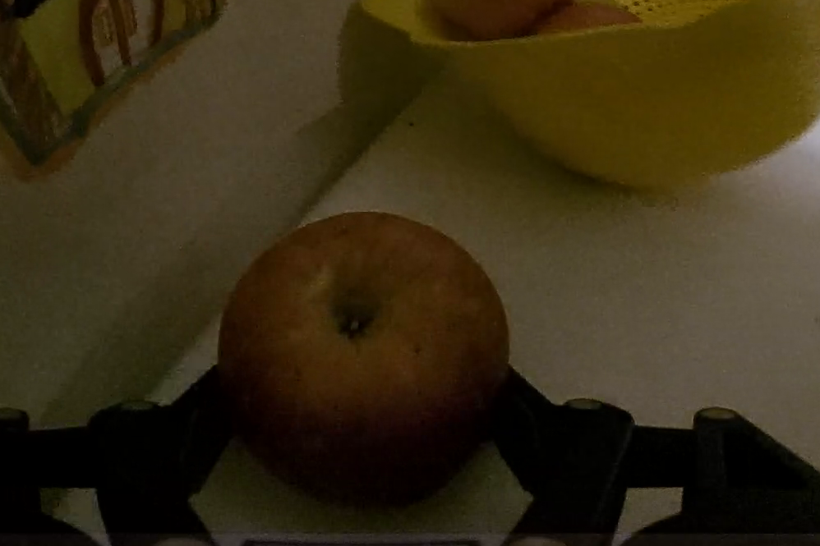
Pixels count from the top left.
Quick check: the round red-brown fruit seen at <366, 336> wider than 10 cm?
No

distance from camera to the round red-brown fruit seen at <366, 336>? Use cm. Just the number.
12.5

